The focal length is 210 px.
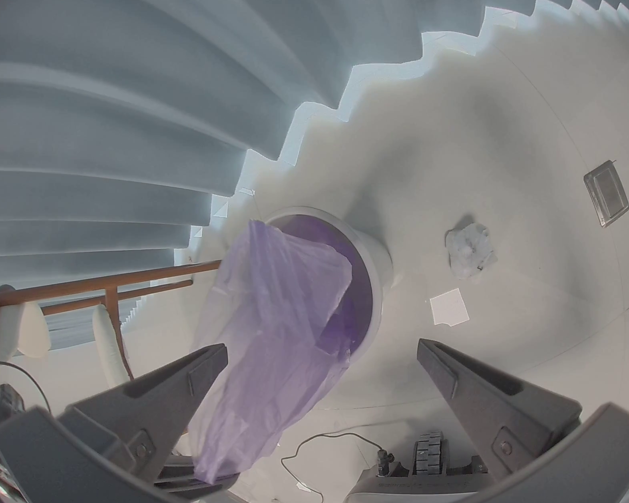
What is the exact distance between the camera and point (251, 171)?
0.63 m

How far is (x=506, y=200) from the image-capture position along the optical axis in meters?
0.30

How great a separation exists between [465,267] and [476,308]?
0.347 feet

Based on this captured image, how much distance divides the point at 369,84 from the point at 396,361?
2.227ft

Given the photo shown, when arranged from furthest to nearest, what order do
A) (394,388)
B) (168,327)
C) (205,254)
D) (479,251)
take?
(168,327) > (205,254) > (394,388) > (479,251)

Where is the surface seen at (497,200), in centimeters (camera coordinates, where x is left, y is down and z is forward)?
(-35.7, -10.0, 31.3)

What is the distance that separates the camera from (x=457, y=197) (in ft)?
1.16

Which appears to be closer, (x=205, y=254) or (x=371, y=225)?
(x=371, y=225)

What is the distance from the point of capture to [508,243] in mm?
306

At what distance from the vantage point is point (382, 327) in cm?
44.5

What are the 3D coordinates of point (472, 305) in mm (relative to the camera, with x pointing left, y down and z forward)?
(-319, 111, 345)

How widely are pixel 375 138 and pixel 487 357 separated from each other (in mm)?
548

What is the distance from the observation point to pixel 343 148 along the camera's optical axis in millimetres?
470

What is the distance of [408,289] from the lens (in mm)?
414

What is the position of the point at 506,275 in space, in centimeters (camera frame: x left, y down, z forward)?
(-37.6, 4.9, 30.9)

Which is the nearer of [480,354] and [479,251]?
[479,251]

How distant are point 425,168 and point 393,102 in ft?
0.60

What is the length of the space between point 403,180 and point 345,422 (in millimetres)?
674

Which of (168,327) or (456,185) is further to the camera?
(168,327)

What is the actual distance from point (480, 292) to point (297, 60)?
0.56 meters

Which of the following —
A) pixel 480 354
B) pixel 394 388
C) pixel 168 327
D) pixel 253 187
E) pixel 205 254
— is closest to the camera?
pixel 480 354

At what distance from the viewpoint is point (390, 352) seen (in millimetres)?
436

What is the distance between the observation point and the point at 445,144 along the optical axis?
1.164ft
